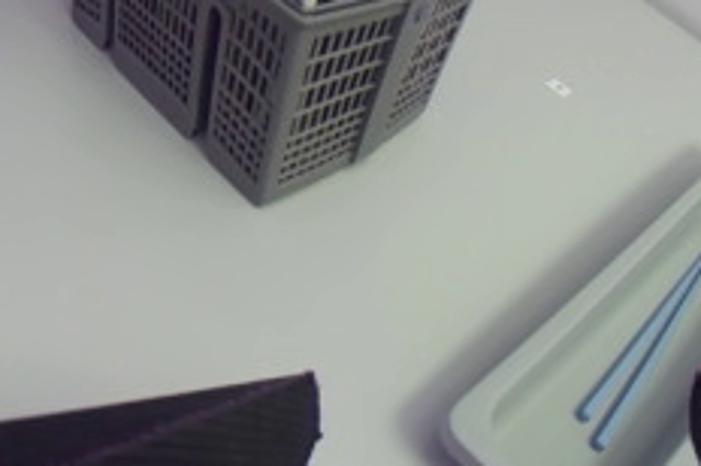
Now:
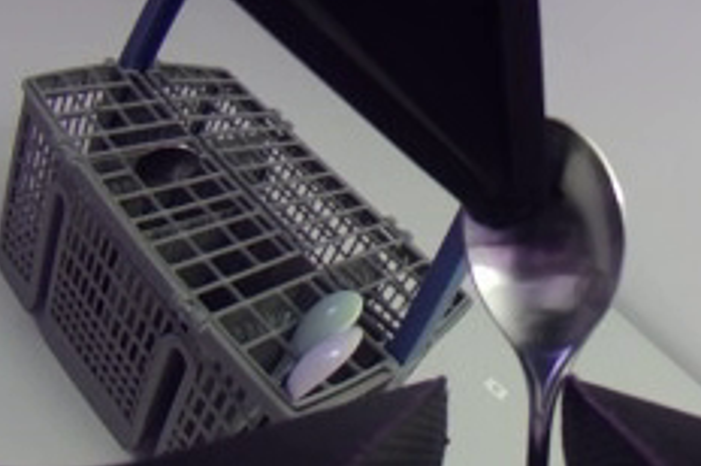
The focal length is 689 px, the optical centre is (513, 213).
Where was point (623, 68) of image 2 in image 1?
out of view
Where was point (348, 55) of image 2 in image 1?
moved
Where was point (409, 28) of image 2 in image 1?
moved
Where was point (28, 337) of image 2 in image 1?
[102, 67]
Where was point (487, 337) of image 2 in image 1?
[553, 47]
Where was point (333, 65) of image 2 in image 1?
moved
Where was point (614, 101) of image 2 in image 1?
out of view
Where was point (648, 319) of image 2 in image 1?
out of view
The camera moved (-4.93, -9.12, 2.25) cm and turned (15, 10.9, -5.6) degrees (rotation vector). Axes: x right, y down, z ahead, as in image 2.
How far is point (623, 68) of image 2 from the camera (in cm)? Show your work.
In image 1: out of view, so can't triangulate
Depth ≈ 70.5 cm
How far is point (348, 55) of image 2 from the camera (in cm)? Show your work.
In image 1: it moved, so can't triangulate
Depth ≈ 8.9 cm
